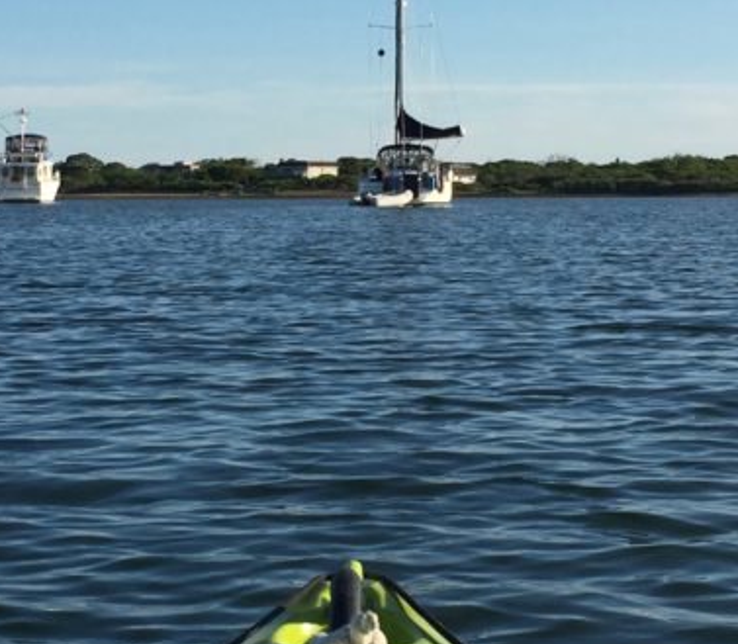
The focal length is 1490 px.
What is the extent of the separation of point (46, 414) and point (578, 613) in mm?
6899

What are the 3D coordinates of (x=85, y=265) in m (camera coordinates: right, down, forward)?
(-7.05, -1.41, 36.82)

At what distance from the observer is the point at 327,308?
23342 mm

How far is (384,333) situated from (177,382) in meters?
5.28

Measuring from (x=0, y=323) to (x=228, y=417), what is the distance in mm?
9486

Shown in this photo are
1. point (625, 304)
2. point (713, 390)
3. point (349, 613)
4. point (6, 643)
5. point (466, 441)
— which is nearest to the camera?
point (349, 613)

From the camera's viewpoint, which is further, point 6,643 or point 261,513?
point 261,513

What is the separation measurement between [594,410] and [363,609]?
8.98 metres

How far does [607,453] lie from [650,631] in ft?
14.0

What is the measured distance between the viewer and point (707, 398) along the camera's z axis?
535 inches

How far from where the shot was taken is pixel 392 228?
6042 centimetres

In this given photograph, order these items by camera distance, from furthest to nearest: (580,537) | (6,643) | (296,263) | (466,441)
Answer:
(296,263)
(466,441)
(580,537)
(6,643)

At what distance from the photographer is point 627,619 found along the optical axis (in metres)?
6.82

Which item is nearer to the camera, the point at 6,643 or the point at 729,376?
the point at 6,643

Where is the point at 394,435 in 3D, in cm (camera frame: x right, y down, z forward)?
(20, 88, 1170)

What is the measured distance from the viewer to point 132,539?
8201 millimetres

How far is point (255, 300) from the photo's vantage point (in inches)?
979

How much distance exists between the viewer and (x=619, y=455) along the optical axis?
35.4 feet

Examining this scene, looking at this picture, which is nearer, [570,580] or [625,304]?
[570,580]

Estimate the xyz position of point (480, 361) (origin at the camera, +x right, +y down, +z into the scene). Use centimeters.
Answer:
(122, 43, 1648)

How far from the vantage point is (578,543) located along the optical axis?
8152mm

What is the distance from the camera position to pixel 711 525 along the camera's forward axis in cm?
859

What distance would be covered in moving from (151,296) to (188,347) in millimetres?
8254
